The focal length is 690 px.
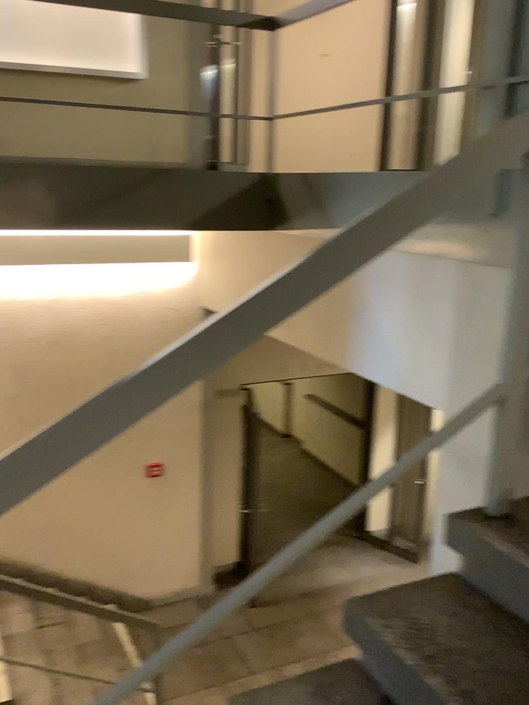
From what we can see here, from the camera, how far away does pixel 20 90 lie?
3.69 m

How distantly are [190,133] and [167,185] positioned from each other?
1.17 feet

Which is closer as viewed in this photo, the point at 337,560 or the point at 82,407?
the point at 82,407

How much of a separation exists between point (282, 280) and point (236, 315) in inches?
4.8

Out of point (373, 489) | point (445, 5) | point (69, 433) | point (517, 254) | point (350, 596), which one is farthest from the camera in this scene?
point (445, 5)

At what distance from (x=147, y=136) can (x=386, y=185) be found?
62.3 inches

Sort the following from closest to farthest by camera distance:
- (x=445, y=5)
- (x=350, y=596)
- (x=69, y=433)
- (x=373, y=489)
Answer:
1. (x=69, y=433)
2. (x=373, y=489)
3. (x=350, y=596)
4. (x=445, y=5)

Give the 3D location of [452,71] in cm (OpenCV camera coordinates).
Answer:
(74, -111, 275)

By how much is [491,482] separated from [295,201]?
2.02m

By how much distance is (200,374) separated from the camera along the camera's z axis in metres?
1.25

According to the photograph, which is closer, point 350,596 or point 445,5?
point 350,596

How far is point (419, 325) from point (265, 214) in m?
1.31

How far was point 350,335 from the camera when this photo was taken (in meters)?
4.28

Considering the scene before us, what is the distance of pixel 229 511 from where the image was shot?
113 cm

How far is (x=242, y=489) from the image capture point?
1089 mm

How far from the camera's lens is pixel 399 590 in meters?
1.65

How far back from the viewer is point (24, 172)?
3.80m

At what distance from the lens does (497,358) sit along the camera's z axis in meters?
3.00

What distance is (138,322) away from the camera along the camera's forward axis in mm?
1328

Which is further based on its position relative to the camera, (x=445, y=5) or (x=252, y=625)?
(x=445, y=5)

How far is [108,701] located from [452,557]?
0.89 meters

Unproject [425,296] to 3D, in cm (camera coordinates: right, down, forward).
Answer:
(80, -28, 343)

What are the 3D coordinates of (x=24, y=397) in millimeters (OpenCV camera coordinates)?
(-413, 77, 1193)
